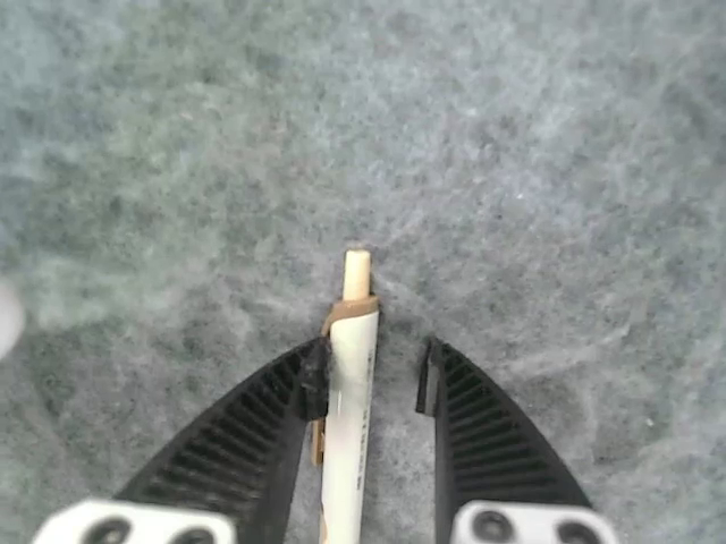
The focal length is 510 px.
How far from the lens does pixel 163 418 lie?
146 millimetres

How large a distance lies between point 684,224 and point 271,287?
0.104 meters

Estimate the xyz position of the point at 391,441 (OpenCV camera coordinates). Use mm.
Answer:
(5, 48, 146)

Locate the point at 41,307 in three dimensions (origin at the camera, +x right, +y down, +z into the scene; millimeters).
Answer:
(-89, 9, 137)

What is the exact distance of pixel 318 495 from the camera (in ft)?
0.505

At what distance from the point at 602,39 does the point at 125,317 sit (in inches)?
5.36

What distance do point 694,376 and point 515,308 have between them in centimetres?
5.1

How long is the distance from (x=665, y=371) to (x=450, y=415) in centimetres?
6.9

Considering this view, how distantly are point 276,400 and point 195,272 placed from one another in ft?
0.150

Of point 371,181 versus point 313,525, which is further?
point 313,525

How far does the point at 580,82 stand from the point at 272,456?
105mm

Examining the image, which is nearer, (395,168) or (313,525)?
(395,168)

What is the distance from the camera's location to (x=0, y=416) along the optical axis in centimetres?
14.5

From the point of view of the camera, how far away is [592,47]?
116mm

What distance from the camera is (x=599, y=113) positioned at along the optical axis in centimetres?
11.9

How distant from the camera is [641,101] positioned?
0.118 m

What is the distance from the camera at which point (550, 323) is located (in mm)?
134

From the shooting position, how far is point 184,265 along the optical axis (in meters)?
0.133

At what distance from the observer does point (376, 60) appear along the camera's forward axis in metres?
0.119

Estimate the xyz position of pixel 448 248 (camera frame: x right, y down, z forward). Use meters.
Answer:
(0.019, -0.006, 0.130)
